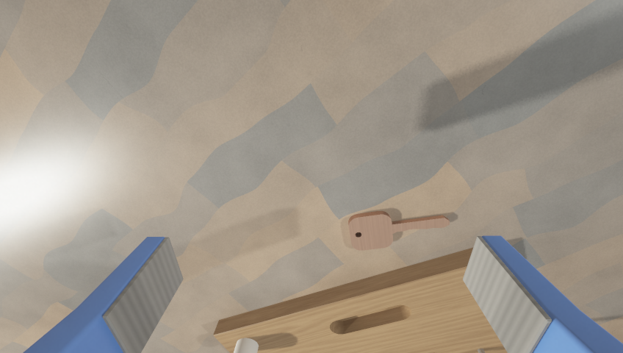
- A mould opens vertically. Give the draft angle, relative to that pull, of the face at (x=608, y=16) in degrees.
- 90 degrees.
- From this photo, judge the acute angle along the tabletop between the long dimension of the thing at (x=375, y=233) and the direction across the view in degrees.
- 11 degrees.
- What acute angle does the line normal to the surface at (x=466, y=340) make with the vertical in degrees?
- 0 degrees.
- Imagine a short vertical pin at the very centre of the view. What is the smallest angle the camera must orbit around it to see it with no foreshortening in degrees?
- 64 degrees.
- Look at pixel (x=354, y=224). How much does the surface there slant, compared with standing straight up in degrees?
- 89 degrees.
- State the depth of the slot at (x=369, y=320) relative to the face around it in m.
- 0.01 m.
